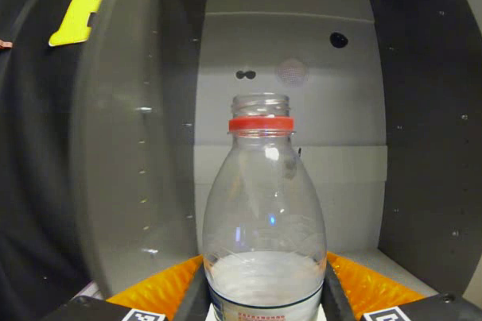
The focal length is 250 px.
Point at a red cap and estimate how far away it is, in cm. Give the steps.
Pixel: (245, 122)
Opposite edges: (229, 124), (293, 123)
Span in pixels = √((293 − 229)² + (124 − 123)²) = 64 px
True span ≈ 2.8 cm
Distance = focal length × true span / span in pixels = 250 × 2.8 / 64 = 10.9 cm
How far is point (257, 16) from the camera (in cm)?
45.4
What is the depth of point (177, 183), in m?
0.334
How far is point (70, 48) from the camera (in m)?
0.570
